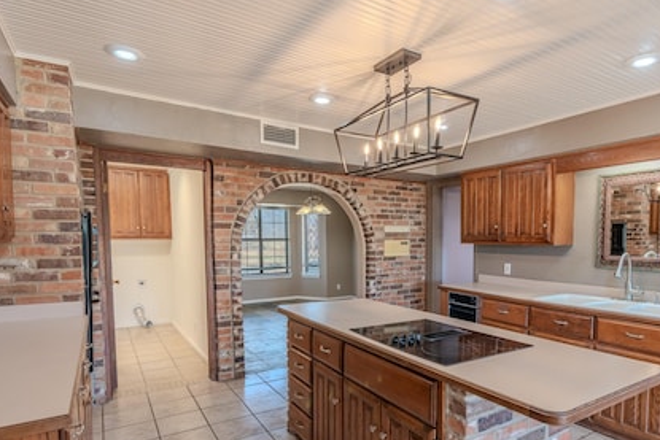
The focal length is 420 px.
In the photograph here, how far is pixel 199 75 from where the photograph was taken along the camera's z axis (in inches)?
113

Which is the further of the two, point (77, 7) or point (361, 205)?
point (361, 205)

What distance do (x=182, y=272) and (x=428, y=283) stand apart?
3.27 metres

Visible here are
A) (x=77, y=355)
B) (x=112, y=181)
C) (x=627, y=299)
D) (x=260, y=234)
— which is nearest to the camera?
(x=77, y=355)

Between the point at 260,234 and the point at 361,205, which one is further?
the point at 260,234

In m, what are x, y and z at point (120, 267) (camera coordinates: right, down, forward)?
(-3.04, 0.75, 6.50)

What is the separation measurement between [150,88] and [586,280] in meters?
3.81

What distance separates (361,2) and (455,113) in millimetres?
1824

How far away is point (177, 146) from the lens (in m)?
3.67

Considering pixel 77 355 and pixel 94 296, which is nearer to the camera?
pixel 77 355

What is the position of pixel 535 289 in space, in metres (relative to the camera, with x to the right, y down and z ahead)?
(2.01, 0.69, 3.84)

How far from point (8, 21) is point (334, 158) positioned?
2416mm

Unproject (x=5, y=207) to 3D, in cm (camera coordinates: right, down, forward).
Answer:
(-167, -4, 240)

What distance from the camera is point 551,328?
300cm

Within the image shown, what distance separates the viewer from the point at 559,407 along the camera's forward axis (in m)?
1.15

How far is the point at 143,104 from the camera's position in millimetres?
3299

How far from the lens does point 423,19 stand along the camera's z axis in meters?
2.03

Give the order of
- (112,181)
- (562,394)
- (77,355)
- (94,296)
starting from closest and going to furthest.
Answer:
(562,394) < (77,355) < (94,296) < (112,181)

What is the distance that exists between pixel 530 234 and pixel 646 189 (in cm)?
96

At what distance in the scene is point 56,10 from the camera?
7.11ft

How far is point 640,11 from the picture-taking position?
6.08ft

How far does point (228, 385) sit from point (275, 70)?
2868mm

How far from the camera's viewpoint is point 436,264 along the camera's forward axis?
207 inches
